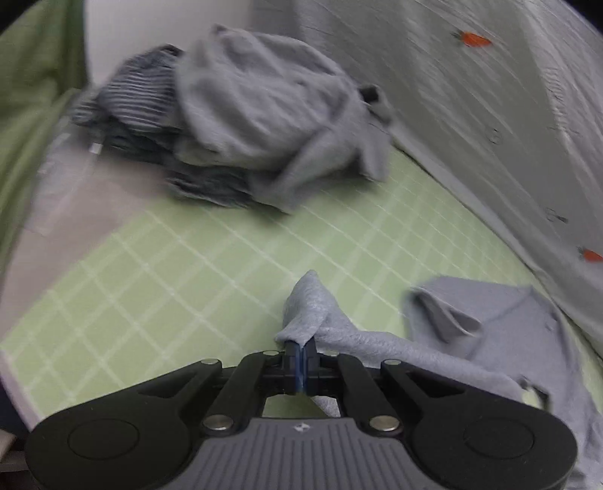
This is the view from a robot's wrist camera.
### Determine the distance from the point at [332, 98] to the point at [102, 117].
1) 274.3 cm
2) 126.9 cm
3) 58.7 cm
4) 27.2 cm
4

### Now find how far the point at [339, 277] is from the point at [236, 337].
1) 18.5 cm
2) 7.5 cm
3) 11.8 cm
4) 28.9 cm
3

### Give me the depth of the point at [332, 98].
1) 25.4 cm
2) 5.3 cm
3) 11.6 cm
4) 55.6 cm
1

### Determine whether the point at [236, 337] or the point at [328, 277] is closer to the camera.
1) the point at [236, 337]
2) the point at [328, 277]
1

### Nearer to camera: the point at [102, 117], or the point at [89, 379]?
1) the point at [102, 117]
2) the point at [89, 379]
2

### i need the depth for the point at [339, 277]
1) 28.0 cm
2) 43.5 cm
1

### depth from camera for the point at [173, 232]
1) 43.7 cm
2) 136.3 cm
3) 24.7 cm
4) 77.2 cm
3

